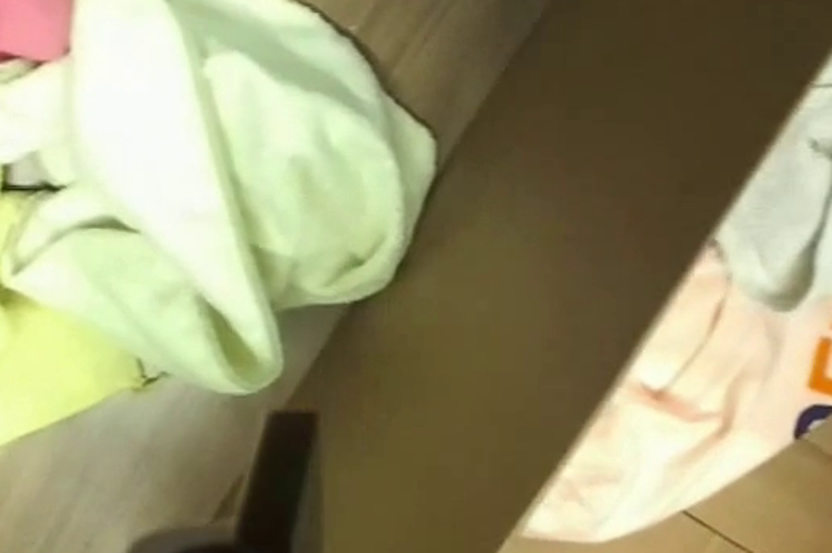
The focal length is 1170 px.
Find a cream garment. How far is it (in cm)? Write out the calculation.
Location: (216, 131)
Edge pixels: (20, 62), (390, 275)
Size in pixels = sqrt((390 - 20)**2 + (275 - 62)**2) = 427 px
Actual size ~ 18.3 cm
Distance from the camera = focal length * actual size / size in pixels = 1170 * 18.3 / 427 = 50.1 cm
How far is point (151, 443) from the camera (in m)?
0.577
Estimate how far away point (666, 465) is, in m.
0.586
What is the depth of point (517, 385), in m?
0.387
